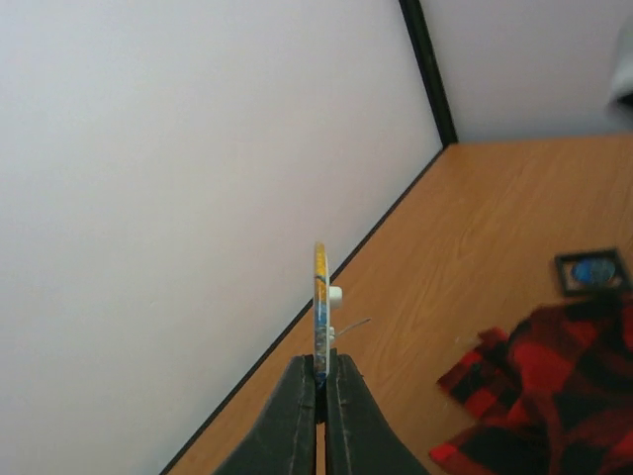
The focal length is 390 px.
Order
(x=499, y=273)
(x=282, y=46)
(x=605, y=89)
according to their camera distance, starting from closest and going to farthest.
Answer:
(x=499, y=273) < (x=282, y=46) < (x=605, y=89)

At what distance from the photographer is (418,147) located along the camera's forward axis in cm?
87.8

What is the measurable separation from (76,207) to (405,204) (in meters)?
0.574

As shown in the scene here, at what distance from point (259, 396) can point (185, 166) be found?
1.123 feet

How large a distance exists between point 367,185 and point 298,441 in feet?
2.417

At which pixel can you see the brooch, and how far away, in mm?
(320,297), 80 mm

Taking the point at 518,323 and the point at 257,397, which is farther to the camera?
the point at 257,397

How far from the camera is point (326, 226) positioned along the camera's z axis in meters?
0.714

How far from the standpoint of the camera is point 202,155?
1.770 feet

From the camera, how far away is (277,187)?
63.2cm

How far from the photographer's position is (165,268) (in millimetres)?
523

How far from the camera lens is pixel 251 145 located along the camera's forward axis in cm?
59.0

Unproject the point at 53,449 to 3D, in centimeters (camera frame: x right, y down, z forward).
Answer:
(-31.1, 25.3, 45.9)

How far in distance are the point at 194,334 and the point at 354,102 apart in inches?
19.52

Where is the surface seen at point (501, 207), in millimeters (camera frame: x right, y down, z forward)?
(318, -53, 649)

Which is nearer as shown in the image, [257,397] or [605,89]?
[257,397]

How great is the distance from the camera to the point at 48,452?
1.495ft

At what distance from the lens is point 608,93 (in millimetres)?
675
